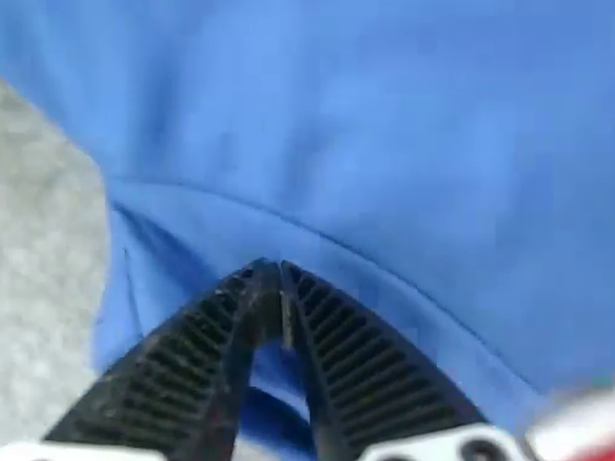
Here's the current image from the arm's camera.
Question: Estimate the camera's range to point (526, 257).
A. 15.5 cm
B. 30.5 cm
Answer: A. 15.5 cm

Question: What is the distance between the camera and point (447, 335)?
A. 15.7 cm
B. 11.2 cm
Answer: A. 15.7 cm

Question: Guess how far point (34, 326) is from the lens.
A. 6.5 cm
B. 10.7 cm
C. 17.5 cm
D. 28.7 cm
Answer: C. 17.5 cm

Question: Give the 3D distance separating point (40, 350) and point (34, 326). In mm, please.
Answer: 10 mm

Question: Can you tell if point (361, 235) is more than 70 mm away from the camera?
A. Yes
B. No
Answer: A. Yes

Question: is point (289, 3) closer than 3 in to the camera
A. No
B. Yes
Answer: A. No

